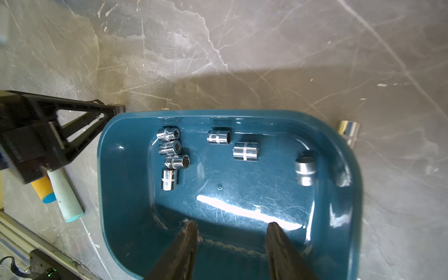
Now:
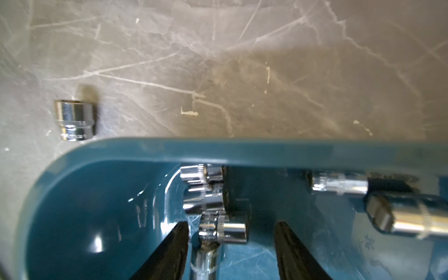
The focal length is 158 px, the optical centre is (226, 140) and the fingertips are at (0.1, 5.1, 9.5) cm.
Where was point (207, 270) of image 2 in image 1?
[169, 179]
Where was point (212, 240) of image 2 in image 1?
[171, 167]
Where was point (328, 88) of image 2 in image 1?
[222, 95]
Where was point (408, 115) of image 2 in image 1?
[254, 106]
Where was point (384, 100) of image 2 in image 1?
[245, 100]
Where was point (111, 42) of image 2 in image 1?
[132, 75]
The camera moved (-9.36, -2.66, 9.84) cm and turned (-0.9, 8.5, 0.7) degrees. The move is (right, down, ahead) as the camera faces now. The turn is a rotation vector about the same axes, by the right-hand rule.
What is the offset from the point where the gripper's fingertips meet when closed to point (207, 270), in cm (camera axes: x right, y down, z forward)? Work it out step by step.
In image 1: (169, 179)
Lens distortion: small
Without the rotation = (169, 179) rotated by (0.9, -8.5, -0.7) degrees = (142, 180)
Parallax in y = 180 - 270 = -90 px
Pixels from centre = 180 - 140 = 40 px
Depth = (focal length × move down - pixels from centre × move ahead) / parallax = (158 × (-2.66) - 40 × 9.84) / (-90) = (-420.28 - 393.6) / (-90) = -813.88 / (-90) = 9.0 cm
Right of the camera ≈ -1.1 cm
Down from the camera ≈ 7.0 cm
From the fingertips = (right, down, depth) - fingertips = (-1.1, 7.0, 9.0) - (0.1, 5.1, 9.5) = (-1.2, 1.9, -0.5) cm
Would closing now pinch that exact spot? maybe
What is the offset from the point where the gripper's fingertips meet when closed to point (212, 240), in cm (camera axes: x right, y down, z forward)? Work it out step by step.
In image 1: (171, 167)
Lens distortion: small
Without the rotation = (171, 167) rotated by (0.9, -8.5, -0.7) degrees = (144, 167)
Parallax in y = 167 - 240 = -73 px
Pixels from centre = 167 - 140 = 27 px
Depth = (focal length × move down - pixels from centre × move ahead) / parallax = (158 × (-2.66) - 27 × 9.84) / (-73) = (-420.28 - 265.68) / (-73) = -685.96 / (-73) = 9.4 cm
Right of the camera ≈ -0.8 cm
Down from the camera ≈ 5.6 cm
From the fingertips = (right, down, depth) - fingertips = (-0.8, 5.6, 9.4) - (0.1, 5.1, 9.5) = (-0.9, 0.5, -0.1) cm
Would closing now pinch that exact spot? yes
